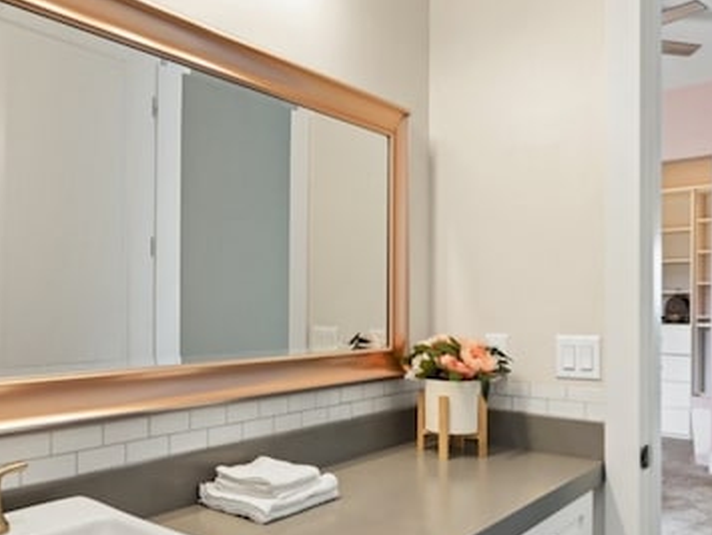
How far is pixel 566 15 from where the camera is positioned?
6.23 ft

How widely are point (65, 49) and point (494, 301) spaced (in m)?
1.29

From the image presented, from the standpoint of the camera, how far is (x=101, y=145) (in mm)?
1235

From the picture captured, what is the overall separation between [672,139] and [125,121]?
533cm

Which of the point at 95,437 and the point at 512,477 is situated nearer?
the point at 95,437

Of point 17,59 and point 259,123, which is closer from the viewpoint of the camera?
point 17,59

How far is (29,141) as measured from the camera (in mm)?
1119

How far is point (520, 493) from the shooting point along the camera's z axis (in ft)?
4.67

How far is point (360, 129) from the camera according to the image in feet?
6.08

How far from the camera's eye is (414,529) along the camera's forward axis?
118 centimetres

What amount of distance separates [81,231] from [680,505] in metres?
4.23

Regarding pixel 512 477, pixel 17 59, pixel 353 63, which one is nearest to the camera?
pixel 17 59

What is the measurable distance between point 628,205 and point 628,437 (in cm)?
57

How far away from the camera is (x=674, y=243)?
6.55 metres

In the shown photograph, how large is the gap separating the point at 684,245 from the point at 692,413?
1.57 meters

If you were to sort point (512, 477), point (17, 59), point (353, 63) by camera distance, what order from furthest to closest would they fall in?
point (353, 63)
point (512, 477)
point (17, 59)

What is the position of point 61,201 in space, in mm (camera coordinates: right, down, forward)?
(-507, -113, 1155)

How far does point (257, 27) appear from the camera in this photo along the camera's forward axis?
1.55 m

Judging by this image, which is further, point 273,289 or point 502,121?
point 502,121

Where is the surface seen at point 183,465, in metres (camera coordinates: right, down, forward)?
(-0.33, 0.38, 1.28)

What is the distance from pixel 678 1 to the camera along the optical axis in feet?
13.7

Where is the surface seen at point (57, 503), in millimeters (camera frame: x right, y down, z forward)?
(-459, 363, 1009)

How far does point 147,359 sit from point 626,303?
1152 millimetres
